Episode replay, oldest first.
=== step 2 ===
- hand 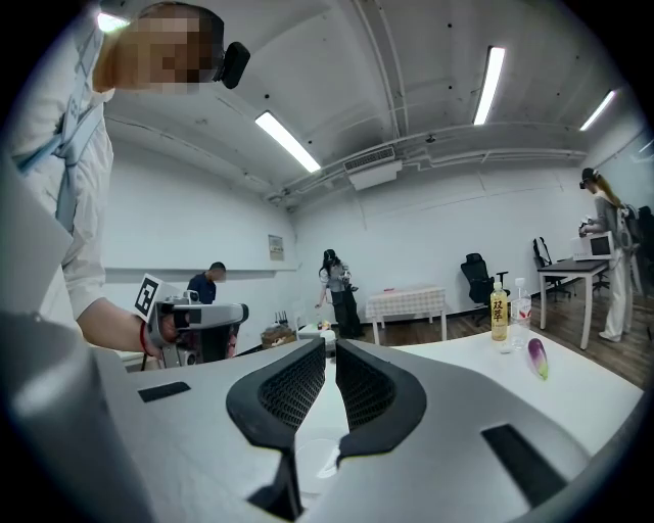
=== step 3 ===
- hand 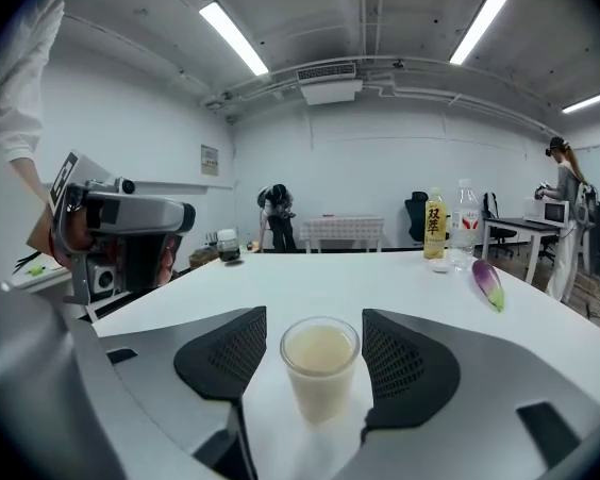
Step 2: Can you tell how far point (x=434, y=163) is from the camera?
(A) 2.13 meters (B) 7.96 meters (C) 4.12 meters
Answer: A
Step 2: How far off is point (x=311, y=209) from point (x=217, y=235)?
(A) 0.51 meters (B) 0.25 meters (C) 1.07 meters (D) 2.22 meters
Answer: D
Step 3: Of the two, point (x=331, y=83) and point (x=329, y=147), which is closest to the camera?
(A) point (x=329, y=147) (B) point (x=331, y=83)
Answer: B
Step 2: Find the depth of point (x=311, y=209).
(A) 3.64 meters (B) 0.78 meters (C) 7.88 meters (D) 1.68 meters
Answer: A
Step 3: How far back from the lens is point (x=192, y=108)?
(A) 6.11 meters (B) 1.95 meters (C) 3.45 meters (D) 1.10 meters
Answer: B
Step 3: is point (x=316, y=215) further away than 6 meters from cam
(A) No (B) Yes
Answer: A
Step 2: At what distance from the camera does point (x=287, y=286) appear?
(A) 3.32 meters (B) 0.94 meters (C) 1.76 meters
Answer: A
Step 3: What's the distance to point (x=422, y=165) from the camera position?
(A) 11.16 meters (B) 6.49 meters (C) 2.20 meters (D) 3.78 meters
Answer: C
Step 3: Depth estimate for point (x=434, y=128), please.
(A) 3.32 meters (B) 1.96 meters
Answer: B
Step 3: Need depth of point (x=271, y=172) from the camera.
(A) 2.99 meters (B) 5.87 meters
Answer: A
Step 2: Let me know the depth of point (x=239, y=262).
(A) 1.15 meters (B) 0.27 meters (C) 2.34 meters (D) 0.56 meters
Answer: C
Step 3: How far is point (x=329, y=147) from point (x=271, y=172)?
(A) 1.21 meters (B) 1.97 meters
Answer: A
